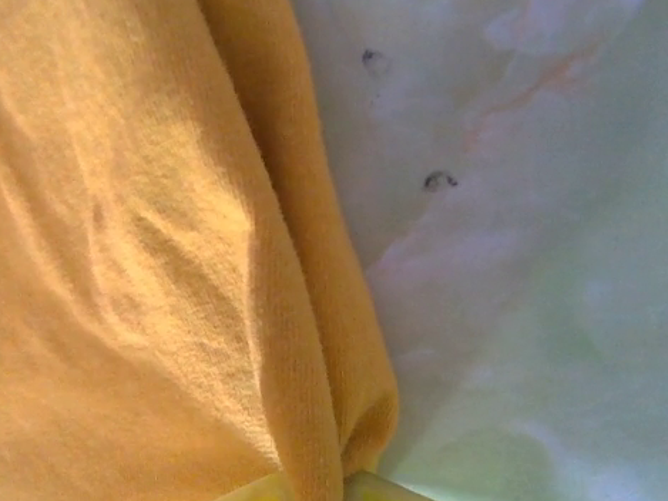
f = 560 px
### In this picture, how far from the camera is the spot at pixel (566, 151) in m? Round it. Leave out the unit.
0.07

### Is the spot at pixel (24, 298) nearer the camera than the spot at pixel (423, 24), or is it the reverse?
spot at pixel (423, 24)

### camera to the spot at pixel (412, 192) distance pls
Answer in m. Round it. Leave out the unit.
0.08

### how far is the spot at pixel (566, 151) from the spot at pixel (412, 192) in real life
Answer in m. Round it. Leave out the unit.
0.02

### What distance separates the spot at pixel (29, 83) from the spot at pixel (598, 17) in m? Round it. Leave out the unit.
0.08

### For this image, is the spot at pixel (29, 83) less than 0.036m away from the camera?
No.

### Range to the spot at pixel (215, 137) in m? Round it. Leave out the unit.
0.08

